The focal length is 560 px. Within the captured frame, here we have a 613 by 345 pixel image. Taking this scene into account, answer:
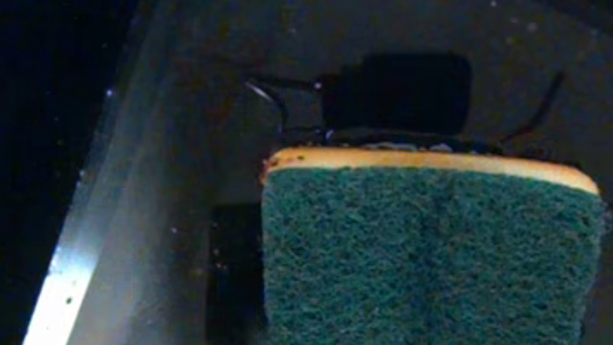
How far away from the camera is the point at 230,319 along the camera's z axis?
4.86 inches

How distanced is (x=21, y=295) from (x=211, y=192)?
43mm

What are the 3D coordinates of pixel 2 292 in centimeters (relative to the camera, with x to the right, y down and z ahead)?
(-5.7, 2.3, 11.5)

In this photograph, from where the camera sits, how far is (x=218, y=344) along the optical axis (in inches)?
4.90

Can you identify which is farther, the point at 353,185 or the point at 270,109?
the point at 270,109

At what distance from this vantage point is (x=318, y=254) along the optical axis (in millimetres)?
90

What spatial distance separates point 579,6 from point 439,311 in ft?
0.22

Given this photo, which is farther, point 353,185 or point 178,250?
point 178,250

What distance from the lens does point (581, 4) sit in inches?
4.19

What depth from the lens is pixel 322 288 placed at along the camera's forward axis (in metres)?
0.09

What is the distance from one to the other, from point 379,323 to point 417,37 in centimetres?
5.7

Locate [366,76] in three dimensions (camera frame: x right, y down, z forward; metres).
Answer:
(0.012, -0.019, 0.114)

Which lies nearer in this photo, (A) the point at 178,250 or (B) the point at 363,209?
(B) the point at 363,209

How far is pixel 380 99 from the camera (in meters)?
0.11

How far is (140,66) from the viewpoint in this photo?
0.12 m

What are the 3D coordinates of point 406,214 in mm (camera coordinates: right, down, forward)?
(16, 7, 88)

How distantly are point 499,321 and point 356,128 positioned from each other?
48 millimetres

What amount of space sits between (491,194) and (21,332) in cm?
10.3

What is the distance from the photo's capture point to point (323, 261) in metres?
0.09

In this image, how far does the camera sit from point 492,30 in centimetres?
10.9

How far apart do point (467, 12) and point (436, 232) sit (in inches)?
1.89
